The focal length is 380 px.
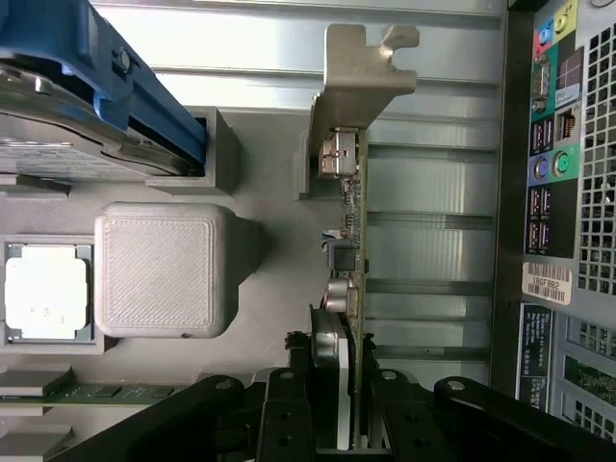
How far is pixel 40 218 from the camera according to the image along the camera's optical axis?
0.705 feet

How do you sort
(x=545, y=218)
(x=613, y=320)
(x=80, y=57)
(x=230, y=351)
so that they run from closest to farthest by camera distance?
(x=80, y=57)
(x=613, y=320)
(x=545, y=218)
(x=230, y=351)

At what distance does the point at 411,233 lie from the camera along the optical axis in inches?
8.79

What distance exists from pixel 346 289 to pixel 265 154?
0.11 meters

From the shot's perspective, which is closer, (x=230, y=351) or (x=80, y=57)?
(x=80, y=57)

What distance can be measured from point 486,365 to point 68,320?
9.26 inches

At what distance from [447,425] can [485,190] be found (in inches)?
6.38

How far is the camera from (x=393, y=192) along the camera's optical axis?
223 mm

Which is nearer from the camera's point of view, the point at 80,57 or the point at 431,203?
the point at 80,57

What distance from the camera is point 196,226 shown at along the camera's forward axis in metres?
0.08

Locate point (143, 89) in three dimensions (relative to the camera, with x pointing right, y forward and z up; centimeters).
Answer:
(-4.6, 10.7, 4.1)

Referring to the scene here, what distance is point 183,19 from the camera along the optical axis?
0.22m

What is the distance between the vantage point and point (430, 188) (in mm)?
222

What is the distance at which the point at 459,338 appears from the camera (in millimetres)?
224

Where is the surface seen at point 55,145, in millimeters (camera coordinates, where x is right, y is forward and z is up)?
(-76, 113, 27)

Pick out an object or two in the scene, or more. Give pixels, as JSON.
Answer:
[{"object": "gpu", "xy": [353, 240]}]

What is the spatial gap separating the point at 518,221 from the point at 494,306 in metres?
0.05

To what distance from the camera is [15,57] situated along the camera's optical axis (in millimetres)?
68
